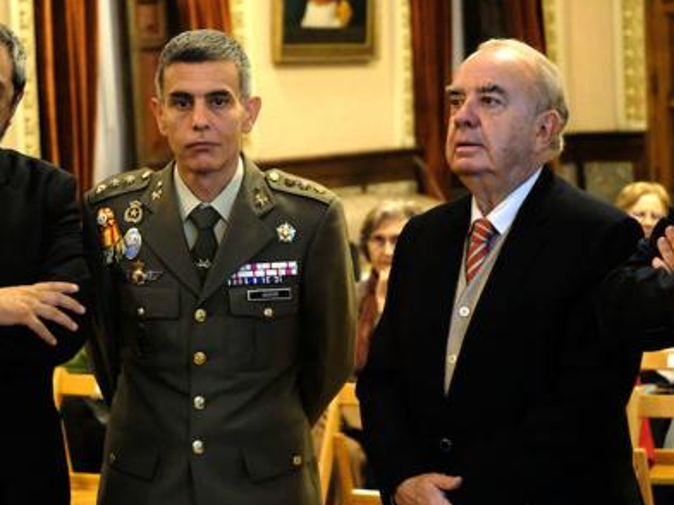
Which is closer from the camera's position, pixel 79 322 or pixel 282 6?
pixel 79 322

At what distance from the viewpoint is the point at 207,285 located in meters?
4.01

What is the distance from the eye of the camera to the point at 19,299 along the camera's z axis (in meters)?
3.69

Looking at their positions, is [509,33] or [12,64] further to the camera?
[509,33]

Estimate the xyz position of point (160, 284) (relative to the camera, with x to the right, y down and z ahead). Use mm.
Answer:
(-413, 75, 4044)

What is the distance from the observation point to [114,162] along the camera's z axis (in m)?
10.1

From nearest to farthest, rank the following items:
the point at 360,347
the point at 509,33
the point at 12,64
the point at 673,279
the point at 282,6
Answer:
the point at 673,279 < the point at 12,64 < the point at 360,347 < the point at 282,6 < the point at 509,33

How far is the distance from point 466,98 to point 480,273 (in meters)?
0.39

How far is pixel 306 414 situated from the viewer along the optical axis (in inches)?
166

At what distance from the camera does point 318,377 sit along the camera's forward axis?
416 cm

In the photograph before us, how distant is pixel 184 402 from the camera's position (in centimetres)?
398

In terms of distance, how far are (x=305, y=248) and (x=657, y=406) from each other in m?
1.72

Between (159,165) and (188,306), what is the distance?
5.83 metres

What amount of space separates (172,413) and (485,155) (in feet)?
3.08

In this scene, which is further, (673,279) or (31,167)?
(31,167)

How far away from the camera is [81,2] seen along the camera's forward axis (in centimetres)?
946

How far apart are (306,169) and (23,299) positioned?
8017 millimetres

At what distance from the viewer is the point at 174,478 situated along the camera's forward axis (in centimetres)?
397

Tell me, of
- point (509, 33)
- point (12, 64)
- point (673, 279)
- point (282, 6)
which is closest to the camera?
point (673, 279)

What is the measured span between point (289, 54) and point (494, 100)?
7.77 m

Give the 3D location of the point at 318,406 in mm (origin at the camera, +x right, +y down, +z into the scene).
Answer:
(-44, 376, 4221)

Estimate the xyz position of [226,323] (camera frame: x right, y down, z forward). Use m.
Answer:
(-0.26, 0.17, 4.00)

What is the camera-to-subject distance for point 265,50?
11.3 metres
